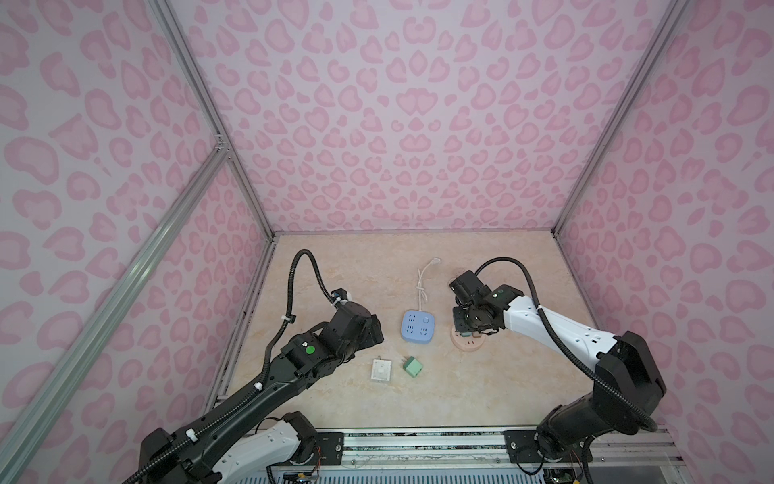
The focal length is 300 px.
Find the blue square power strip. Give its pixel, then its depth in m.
(419, 326), 0.935 m
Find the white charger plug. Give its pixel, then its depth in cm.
(380, 368), 85.3 cm
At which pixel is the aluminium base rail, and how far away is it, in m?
(439, 451), 0.759 m
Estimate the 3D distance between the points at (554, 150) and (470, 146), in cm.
28.1
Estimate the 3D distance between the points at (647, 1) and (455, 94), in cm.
47.3
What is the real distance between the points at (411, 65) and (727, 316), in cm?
94.1
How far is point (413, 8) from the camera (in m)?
0.729
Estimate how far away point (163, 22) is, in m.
0.703
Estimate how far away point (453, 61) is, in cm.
81.7
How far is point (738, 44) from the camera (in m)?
0.606
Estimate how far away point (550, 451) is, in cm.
65.8
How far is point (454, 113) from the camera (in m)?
0.915
